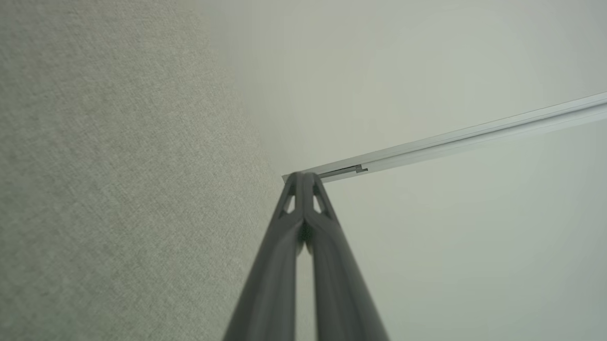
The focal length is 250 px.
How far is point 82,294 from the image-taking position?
130 millimetres

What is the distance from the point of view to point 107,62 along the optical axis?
175 mm

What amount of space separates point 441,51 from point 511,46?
14.9cm

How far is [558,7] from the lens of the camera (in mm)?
481

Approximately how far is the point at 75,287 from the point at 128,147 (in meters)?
0.09

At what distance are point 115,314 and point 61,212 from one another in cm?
6.4

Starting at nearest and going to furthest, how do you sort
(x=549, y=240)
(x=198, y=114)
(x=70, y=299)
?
(x=70, y=299) < (x=198, y=114) < (x=549, y=240)

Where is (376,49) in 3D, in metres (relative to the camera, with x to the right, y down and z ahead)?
(0.177, -0.296, 0.604)

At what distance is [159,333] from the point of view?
0.535 ft

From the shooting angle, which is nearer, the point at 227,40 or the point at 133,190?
the point at 133,190

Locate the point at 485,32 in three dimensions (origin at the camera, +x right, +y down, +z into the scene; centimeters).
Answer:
(41.3, -31.2, 53.9)

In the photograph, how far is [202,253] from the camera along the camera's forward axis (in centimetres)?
21.3

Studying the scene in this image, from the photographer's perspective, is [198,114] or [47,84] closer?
[47,84]

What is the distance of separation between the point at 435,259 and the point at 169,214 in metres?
0.75

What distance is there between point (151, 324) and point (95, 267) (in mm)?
52

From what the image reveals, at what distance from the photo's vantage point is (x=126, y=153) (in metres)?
0.17

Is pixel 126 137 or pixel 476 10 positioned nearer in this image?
pixel 126 137

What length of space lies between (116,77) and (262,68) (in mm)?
517

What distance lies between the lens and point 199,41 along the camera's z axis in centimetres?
30.6

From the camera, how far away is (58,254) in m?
0.12

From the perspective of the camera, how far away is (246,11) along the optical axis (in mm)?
601

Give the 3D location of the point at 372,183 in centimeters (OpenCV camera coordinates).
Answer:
(19.4, 3.7, 70.4)

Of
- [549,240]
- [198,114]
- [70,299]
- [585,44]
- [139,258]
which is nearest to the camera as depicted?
[70,299]
